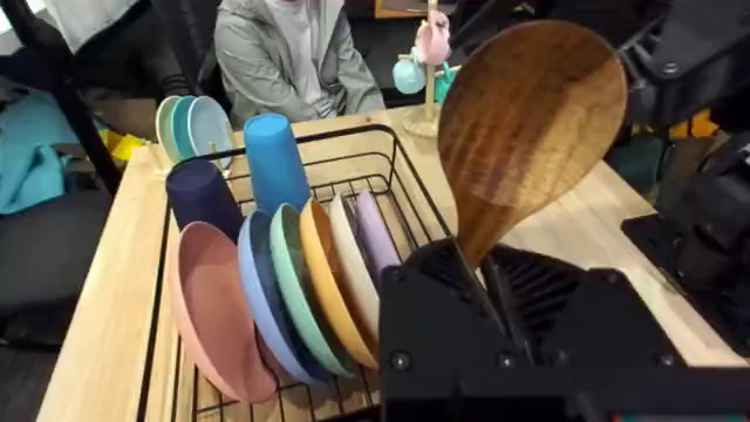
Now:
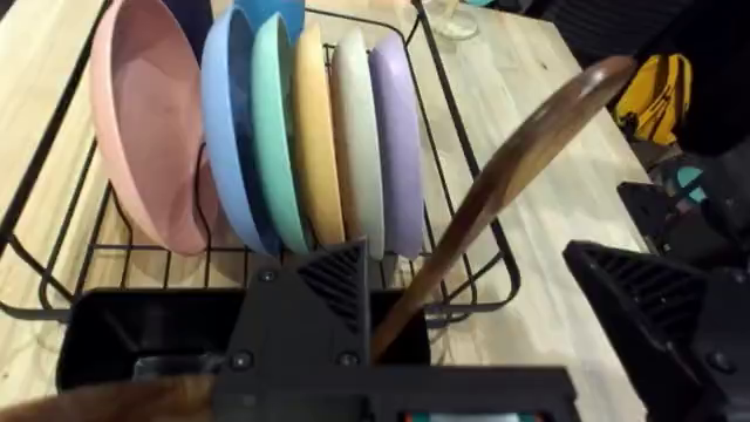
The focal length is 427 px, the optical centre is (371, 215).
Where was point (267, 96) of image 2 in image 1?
[283, 271]
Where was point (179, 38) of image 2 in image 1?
[221, 236]
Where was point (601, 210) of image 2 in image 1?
[611, 255]
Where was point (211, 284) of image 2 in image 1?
[287, 418]
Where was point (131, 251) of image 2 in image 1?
[223, 408]
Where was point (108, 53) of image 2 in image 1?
[177, 276]
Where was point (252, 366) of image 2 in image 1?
on the gripper
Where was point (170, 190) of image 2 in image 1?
[238, 350]
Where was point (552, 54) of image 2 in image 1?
hidden
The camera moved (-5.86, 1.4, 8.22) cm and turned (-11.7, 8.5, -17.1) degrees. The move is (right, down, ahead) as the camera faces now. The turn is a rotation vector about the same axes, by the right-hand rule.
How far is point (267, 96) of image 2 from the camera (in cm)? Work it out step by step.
Same point in image 1: (283, 271)
Lens distortion: small
Without the rotation = (283, 271) rotated by (11.7, -8.5, 17.1) degrees = (215, 146)
Shift in x = 215 − 267 = -52 px
Pixels from centre = 215 − 371 = -156 px
Depth = (focal length × move right − pixels from centre × move ahead) / shift = (427 × (-5.86) − (-156) × 8.22) / (-52) = (-2502.22 − (-1282.32)) / (-52) = -1219.9 / (-52) = 23.5 cm
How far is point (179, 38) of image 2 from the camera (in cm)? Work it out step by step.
Same point in image 1: (221, 236)
Lens distortion: small
Without the rotation = (221, 236) rotated by (11.7, -8.5, 17.1) degrees = (156, 88)
Shift in y = 88 − 38 = 50 px
Pixels from centre = 88 − 215 = -127 px
Depth = (focal length × move down − pixels from centre × move ahead) / shift = (427 × 1.4 − (-127) × 8.22) / 50 = (597.8 − (-1043.94)) / 50 = 1641.74 / 50 = 32.8 cm
